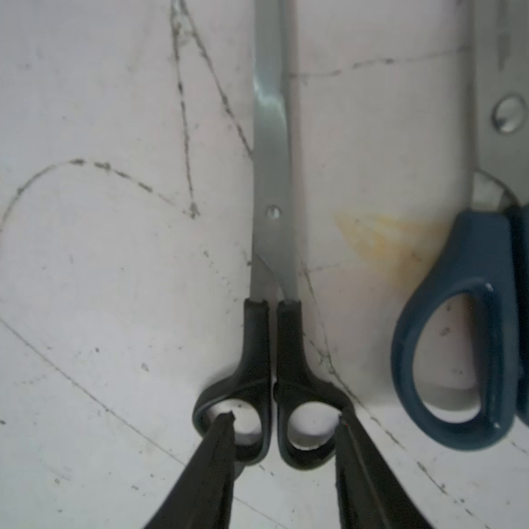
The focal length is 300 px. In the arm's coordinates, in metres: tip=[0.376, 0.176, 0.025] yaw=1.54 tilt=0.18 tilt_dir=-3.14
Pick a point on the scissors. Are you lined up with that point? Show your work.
Scissors: pixel (502, 258)
Going straight down, the gripper lands at: (283, 424)
Error right in the picture ≈ 0.055 m
Error up in the picture ≈ 0.056 m
Picture right, in the arm's axes = (cos(yaw), sin(yaw)) = (cos(1.54), sin(1.54)) = (0.031, 1.000)
Picture up, in the arm's axes = (-sin(yaw), cos(yaw)) = (-1.000, 0.031)
Move = error right * picture right + error up * picture up = 0.055 * (0.031, 1.000) + 0.056 * (-1.000, 0.031) = (-0.054, 0.057) m
Goal = tip + move = (0.376, 0.176) + (-0.054, 0.057) = (0.322, 0.233) m
Distance to move = sqrt((-0.054)^2 + 0.057^2) = 0.079 m
Lined up (within 0.02 m)? 0.079 >= 0.02, so no
